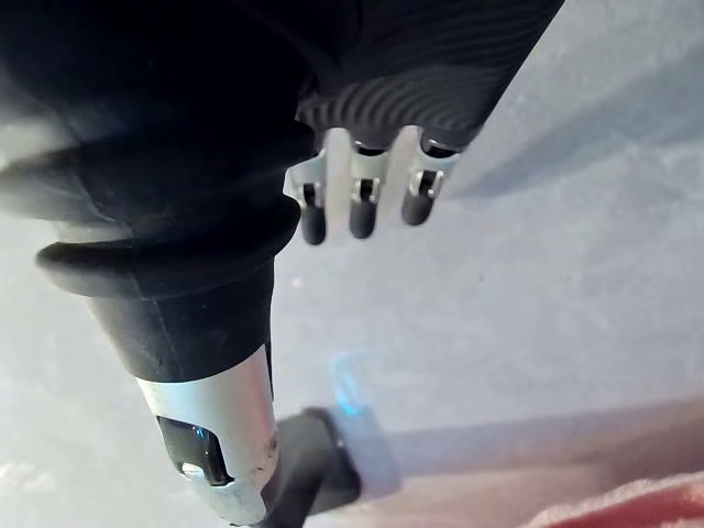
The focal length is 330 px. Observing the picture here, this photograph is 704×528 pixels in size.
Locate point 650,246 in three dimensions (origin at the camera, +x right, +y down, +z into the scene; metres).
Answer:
(0.175, -0.017, 0.187)

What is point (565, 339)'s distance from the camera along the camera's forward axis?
0.206 m

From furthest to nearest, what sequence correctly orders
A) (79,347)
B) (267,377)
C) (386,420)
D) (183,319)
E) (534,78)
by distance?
(79,347) → (386,420) → (534,78) → (267,377) → (183,319)

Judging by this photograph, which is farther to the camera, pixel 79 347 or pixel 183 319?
pixel 79 347

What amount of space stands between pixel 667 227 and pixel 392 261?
0.155 m

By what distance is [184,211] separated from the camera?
53 mm

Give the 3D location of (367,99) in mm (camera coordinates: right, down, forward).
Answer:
(6, -44, 83)

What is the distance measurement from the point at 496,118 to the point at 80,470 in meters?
0.482

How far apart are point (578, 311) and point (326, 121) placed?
0.639 ft

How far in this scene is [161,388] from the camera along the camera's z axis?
0.243 ft

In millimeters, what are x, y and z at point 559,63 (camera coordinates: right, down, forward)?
(119, -118, 181)

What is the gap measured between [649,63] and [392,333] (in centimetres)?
20.9

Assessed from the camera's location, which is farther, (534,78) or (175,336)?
(534,78)

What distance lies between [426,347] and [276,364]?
114 millimetres

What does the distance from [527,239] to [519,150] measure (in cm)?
5.3

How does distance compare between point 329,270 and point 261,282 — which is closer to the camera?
point 261,282

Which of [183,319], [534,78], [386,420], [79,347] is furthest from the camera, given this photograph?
[79,347]

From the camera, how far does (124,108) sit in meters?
0.043

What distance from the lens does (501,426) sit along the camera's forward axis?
8.79 inches

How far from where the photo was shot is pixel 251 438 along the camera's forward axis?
95 millimetres

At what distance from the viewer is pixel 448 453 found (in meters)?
0.235

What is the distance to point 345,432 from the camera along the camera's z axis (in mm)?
252

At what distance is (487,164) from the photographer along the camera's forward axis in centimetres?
19.9
